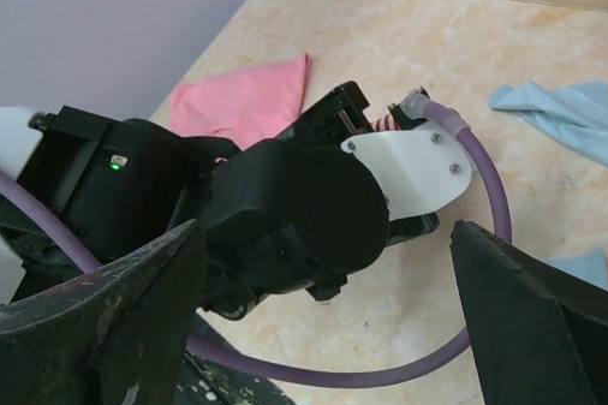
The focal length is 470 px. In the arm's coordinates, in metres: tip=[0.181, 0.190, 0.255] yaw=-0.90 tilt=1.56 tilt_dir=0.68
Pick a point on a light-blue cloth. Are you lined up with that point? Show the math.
Light-blue cloth: at (577, 115)
Spot straight below the gripper: (501, 399)
Error right in the image ≈ 0.111 m
Error up in the image ≈ 0.201 m
Image right, in the arm's axes = (cos(yaw), sin(yaw)) = (cos(-0.90), sin(-0.90)) = (0.622, -0.783)
Image up, in the arm's axes = (-sin(yaw), cos(yaw)) = (0.783, 0.622)
Move = error right · image right + error up · image up = 0.111 · (0.622, -0.783) + 0.201 · (0.783, 0.622) = (0.226, 0.038) m
Target = tip + move = (0.181, 0.190) + (0.226, 0.038) = (0.407, 0.228) m
Distance to move = √(0.226² + 0.038²) = 0.229 m
Lined up (within 0.02 m)? 0.229 ≥ 0.02, so no
